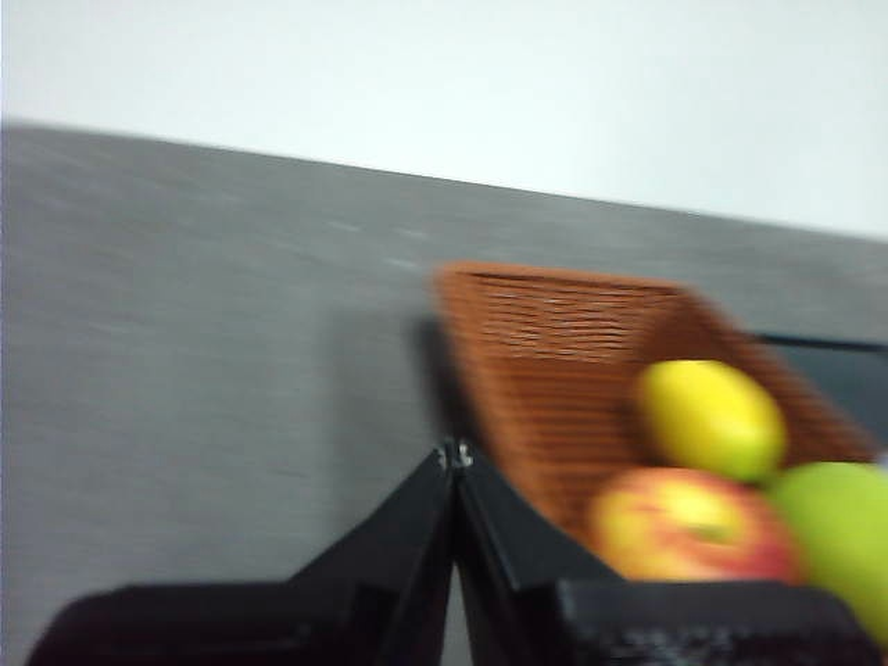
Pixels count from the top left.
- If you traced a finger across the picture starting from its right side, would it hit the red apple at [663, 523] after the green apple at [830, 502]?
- Yes
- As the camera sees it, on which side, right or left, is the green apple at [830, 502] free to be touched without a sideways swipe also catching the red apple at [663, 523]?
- Right
